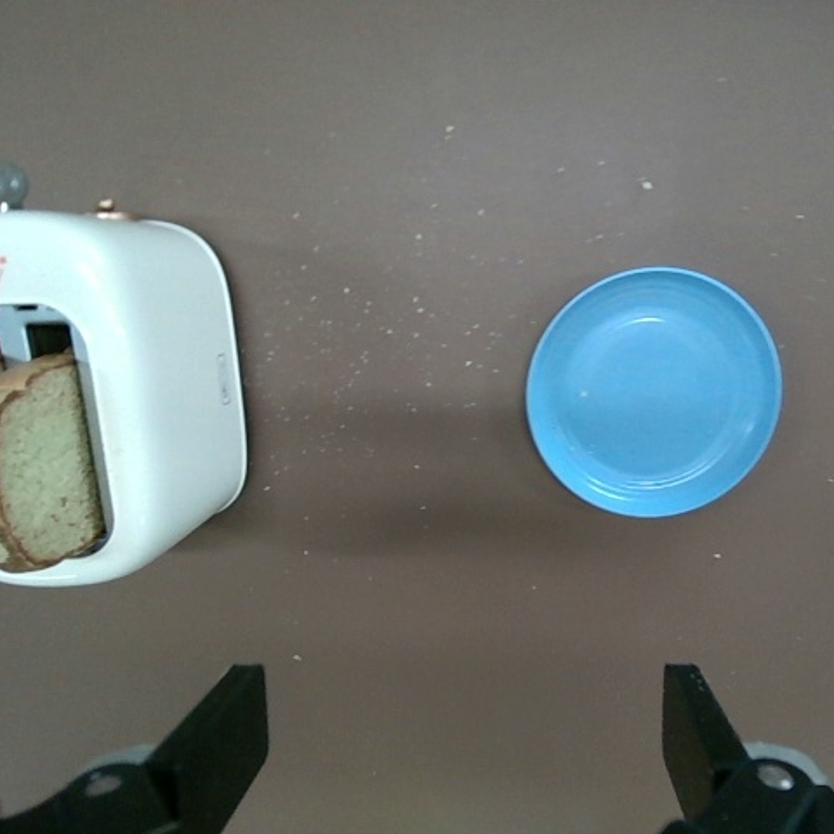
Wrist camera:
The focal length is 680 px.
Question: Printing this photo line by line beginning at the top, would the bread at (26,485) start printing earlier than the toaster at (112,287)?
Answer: no

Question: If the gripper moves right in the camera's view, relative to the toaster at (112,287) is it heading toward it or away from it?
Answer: away from it

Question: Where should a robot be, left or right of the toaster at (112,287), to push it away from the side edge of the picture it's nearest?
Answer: left

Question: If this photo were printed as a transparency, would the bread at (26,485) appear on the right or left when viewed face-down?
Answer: right

